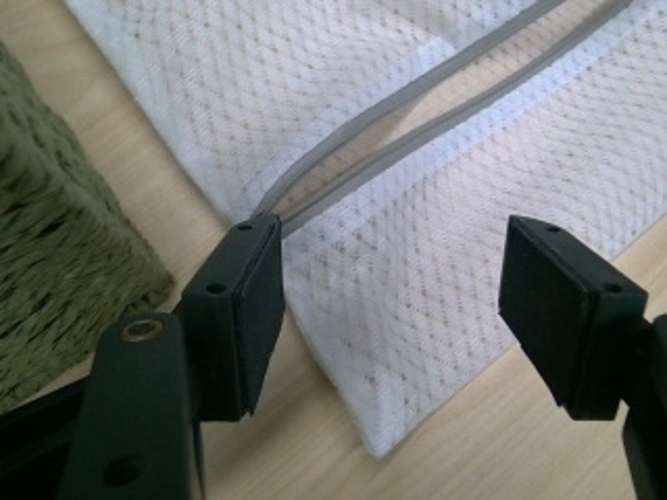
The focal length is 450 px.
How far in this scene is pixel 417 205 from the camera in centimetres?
16.6

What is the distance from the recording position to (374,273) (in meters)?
0.158

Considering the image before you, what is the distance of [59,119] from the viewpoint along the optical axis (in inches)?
6.00

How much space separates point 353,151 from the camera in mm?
169

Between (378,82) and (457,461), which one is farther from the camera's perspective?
(378,82)

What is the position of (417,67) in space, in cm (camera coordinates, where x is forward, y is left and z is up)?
(18.0, -3.4, 7.3)

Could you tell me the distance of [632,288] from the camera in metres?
0.072

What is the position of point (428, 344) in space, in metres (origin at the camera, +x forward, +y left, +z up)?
(0.153, -0.033, -0.032)

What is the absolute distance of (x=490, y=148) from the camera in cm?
17.4

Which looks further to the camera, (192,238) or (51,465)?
(192,238)

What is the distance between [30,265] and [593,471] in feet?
0.566

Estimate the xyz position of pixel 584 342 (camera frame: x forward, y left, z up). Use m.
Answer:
(0.074, -0.043, -0.016)

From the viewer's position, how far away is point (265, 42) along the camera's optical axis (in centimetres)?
17.7

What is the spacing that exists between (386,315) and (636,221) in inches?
4.28

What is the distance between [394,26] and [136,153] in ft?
0.369

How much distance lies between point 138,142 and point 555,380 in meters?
0.151

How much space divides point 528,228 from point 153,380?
3.09 inches

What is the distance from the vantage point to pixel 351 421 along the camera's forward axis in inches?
5.73

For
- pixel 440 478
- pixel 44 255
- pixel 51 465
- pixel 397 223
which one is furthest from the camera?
pixel 397 223

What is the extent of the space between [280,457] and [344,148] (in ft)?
0.353

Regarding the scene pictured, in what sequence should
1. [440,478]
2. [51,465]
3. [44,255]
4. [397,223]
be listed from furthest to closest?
1. [397,223]
2. [440,478]
3. [44,255]
4. [51,465]

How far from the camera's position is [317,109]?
0.172 m

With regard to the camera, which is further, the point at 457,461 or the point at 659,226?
the point at 659,226
